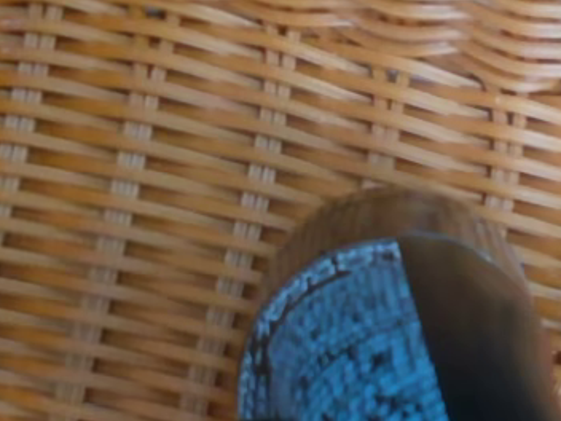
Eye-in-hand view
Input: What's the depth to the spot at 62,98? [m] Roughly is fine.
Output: 0.19 meters.
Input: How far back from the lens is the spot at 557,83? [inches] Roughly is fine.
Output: 7 inches.
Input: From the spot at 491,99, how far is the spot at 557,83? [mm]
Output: 13 millimeters.
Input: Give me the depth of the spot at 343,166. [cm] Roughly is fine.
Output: 18 centimeters.
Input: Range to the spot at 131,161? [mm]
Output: 191 millimeters.
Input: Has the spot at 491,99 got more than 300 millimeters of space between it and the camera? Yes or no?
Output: No.
